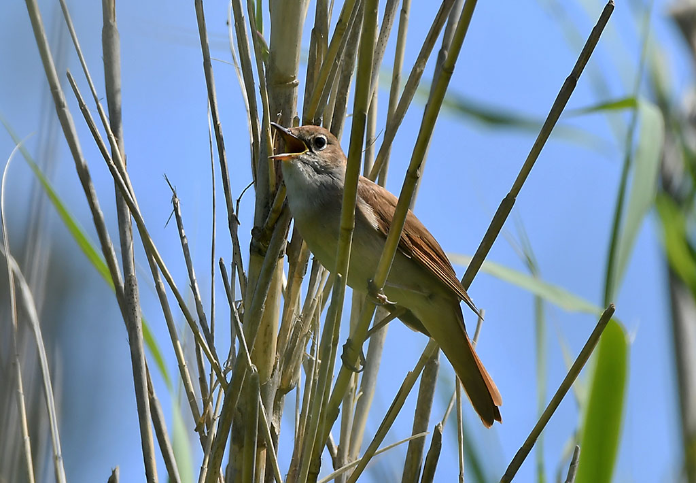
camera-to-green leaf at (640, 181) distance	0.509 metres
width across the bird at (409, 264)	0.047 metres
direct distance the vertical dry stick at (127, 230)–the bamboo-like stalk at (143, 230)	0.015 metres
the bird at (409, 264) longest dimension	0.184 metres
